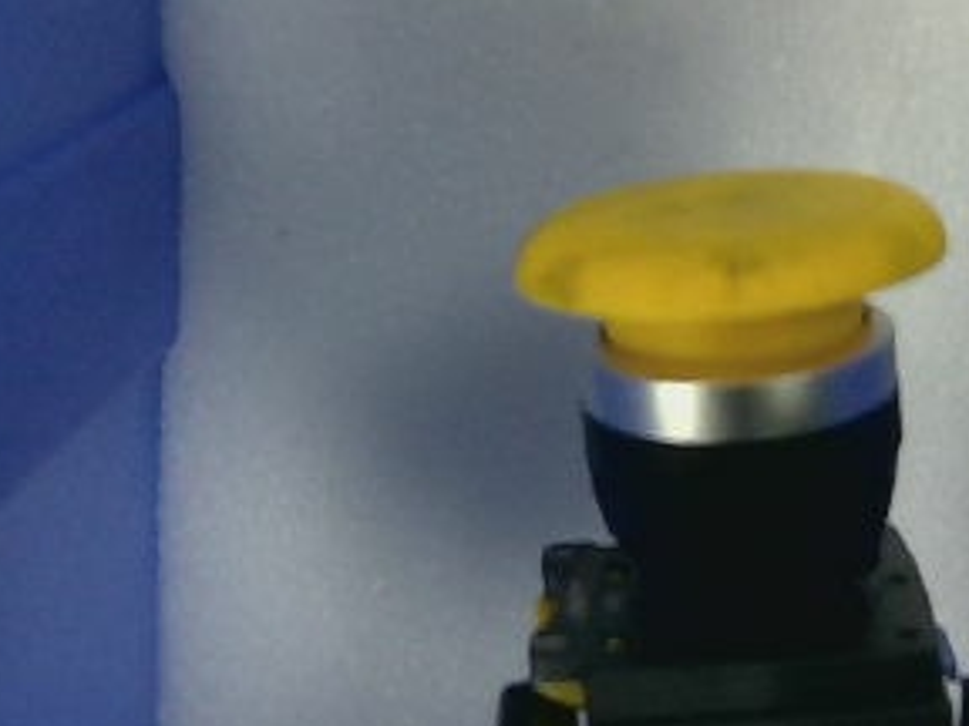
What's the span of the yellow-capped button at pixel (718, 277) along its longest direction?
36 millimeters.

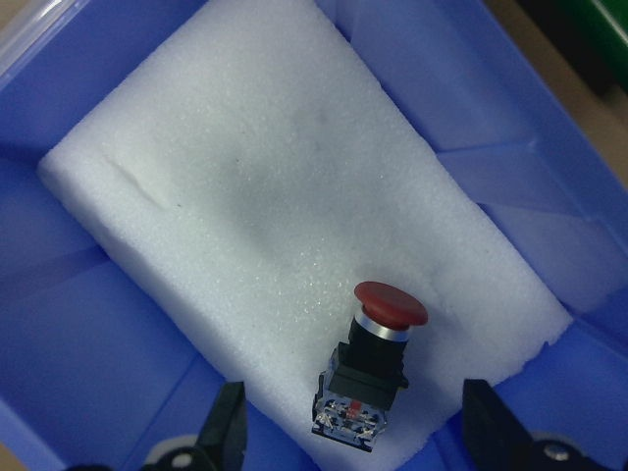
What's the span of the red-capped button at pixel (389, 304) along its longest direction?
37 millimeters.

